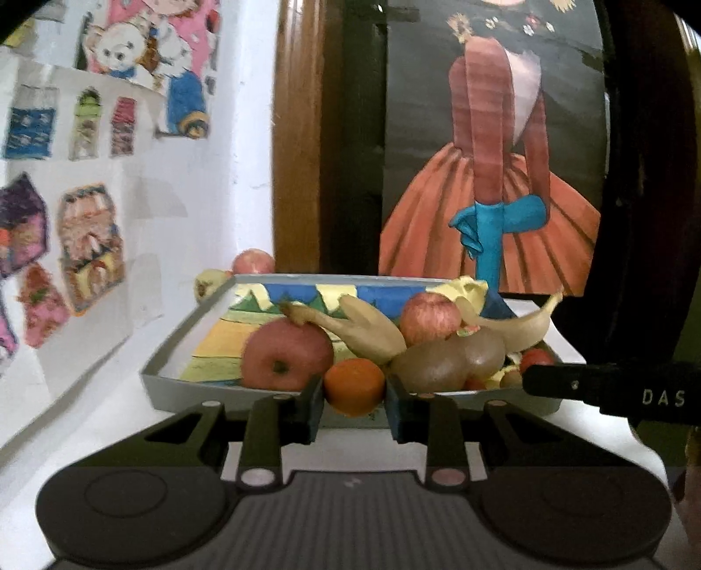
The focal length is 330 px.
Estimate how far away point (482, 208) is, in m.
0.690
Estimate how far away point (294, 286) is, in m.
0.448
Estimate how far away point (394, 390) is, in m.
0.122
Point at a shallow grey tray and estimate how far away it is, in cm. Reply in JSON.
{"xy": [189, 386], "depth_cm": 21.2}
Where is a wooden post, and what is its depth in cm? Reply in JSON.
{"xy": [298, 132], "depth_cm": 45.8}
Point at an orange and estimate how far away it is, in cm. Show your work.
Position in the image: (354, 384)
Edge pixels: (350, 358), (361, 415)
Size in the image = √((361 − 350)² + (415 − 358)²) = 58 px
Real size ≈ 2.7 cm
Depth = focal length × real size ÷ size in the image = 330 × 2.7 ÷ 58 = 15.4 cm
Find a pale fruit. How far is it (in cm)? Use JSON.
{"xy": [209, 283], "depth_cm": 40.0}
